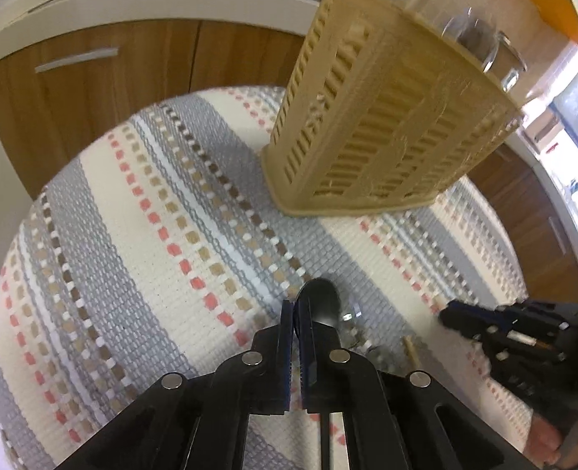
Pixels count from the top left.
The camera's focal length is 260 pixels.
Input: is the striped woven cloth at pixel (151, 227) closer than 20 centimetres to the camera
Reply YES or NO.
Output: YES
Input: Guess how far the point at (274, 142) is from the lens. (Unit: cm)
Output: Around 17.4 centimetres
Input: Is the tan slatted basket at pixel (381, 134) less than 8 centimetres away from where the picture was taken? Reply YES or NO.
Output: NO
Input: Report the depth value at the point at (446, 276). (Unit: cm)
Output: Around 20.3 centimetres
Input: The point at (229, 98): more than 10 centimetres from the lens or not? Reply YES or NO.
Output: YES
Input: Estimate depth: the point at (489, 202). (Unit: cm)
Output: Around 78.7 centimetres
